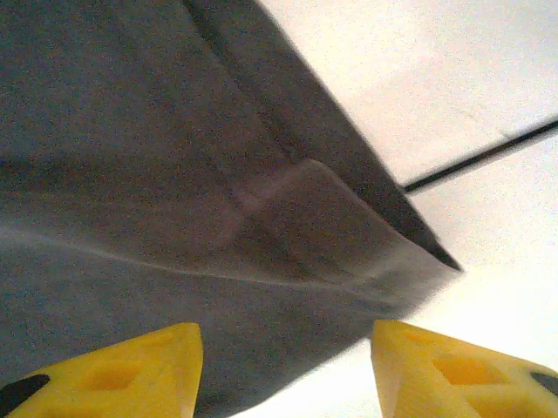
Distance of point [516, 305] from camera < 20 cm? yes
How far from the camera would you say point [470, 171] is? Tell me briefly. Approximately 10.8 cm.
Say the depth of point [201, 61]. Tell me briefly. Roughly 11.7 cm.
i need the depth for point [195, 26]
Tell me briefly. Close to 11.5 cm.
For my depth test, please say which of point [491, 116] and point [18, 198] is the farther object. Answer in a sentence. The farther one is point [18, 198].
